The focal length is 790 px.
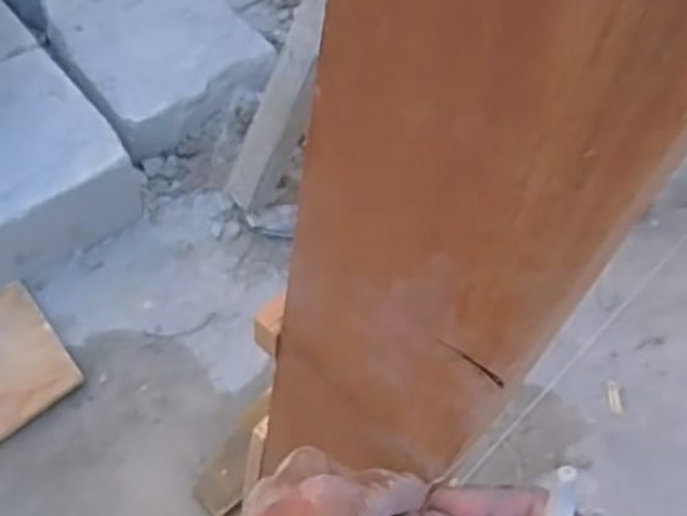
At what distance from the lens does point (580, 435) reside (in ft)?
2.471

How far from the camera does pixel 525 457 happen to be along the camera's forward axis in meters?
0.728

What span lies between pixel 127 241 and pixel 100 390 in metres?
0.173

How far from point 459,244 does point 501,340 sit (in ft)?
0.130

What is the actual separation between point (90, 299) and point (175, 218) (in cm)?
13.6

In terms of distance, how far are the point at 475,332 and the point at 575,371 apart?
21.16 inches

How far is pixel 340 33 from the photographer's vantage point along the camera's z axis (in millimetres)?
248

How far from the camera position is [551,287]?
0.251m

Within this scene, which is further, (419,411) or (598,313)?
(598,313)

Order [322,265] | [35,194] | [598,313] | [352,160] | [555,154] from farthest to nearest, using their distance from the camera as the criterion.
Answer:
[598,313], [35,194], [322,265], [352,160], [555,154]

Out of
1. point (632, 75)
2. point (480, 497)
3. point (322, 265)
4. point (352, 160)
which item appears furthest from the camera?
point (480, 497)

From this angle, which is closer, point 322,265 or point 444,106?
point 444,106

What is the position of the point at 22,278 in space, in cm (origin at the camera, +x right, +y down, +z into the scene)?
(-32.1, 2.0, 74.4)

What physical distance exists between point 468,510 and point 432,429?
0.050 metres

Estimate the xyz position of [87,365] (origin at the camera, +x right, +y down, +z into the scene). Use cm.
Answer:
(-24.2, 10.1, 70.8)

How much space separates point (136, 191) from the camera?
80.1 centimetres

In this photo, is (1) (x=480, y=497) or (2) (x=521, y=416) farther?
(2) (x=521, y=416)

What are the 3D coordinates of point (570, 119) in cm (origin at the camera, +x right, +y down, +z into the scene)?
(5.5, -3.5, 21.2)

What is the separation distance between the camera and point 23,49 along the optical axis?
2.682ft

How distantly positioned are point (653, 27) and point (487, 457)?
1.960ft

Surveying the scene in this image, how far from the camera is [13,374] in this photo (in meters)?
0.683

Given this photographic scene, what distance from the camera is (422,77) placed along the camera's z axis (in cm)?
23.7

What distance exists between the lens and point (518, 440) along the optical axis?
0.738 m
